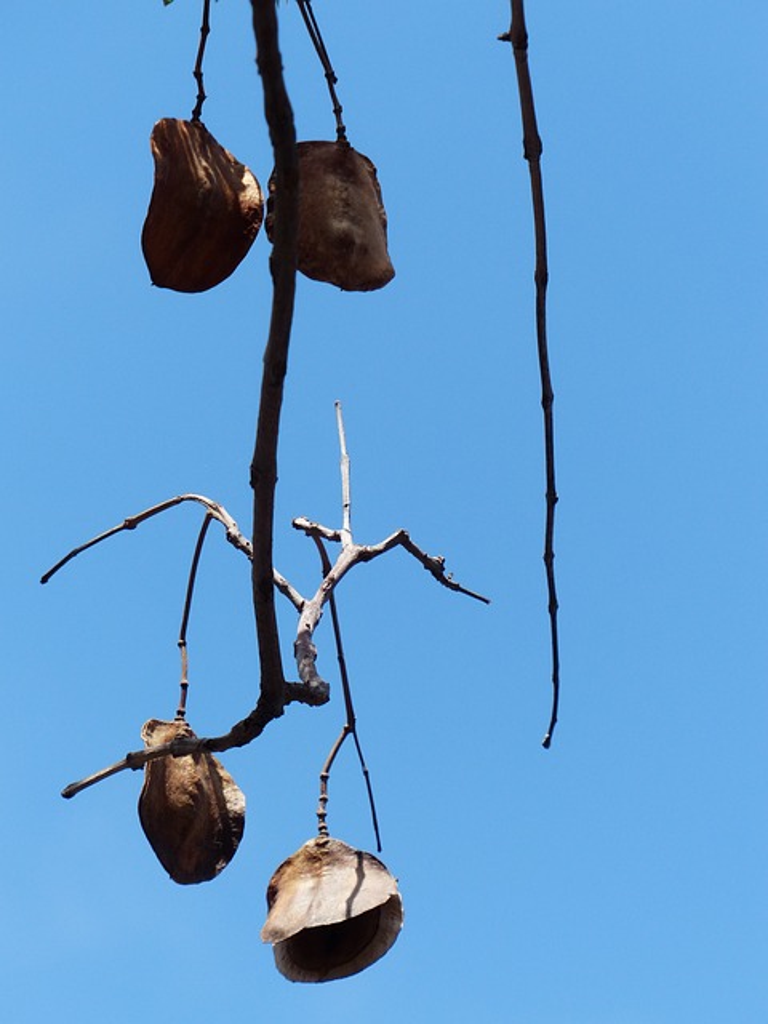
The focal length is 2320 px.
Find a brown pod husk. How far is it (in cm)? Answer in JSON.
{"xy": [197, 208], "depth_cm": 79.4}
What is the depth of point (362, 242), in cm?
80.9
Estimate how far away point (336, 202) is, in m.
0.809
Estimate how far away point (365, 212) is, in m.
0.817
